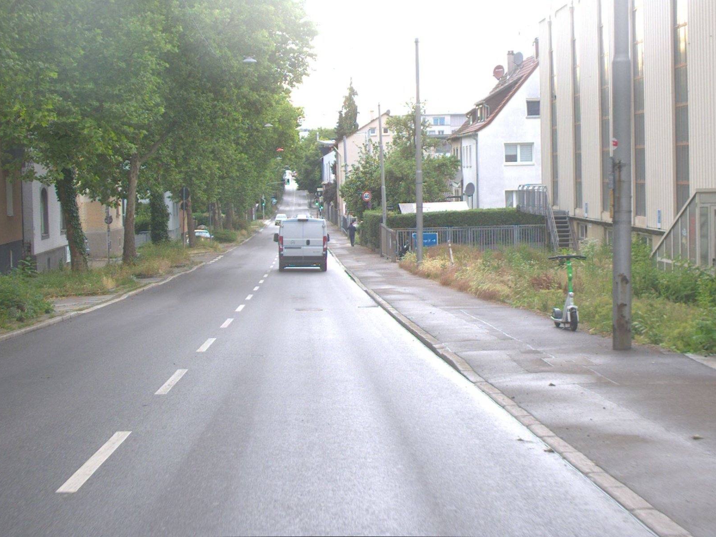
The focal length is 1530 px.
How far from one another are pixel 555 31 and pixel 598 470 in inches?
2502

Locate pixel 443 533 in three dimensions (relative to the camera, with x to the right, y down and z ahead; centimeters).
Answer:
(46, 140, 818)

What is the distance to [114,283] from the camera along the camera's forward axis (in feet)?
138

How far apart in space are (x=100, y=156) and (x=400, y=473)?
38289 millimetres

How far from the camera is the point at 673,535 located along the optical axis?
801cm

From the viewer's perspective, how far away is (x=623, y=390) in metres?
15.1

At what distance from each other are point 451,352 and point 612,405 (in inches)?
264

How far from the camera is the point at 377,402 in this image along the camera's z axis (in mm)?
14680

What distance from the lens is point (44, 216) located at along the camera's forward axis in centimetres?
6715

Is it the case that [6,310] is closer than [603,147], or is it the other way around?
[6,310]

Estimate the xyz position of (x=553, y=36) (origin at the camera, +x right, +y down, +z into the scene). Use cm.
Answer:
(923, -1089, 7258)

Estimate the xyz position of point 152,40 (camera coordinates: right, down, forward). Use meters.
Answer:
(-5.52, -6.08, 41.07)

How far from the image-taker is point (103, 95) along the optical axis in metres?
43.6

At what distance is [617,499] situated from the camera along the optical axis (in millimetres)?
9148

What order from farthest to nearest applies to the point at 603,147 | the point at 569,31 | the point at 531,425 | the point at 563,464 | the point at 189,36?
the point at 569,31
the point at 603,147
the point at 189,36
the point at 531,425
the point at 563,464

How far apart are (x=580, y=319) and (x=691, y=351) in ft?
16.4

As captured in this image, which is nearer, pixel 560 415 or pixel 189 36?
pixel 560 415

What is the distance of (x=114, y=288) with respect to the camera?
41720 millimetres

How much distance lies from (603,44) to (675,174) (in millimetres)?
12631

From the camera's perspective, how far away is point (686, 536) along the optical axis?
795cm

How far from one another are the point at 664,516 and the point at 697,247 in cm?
2677

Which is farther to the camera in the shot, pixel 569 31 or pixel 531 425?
pixel 569 31

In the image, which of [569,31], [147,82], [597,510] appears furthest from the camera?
[569,31]
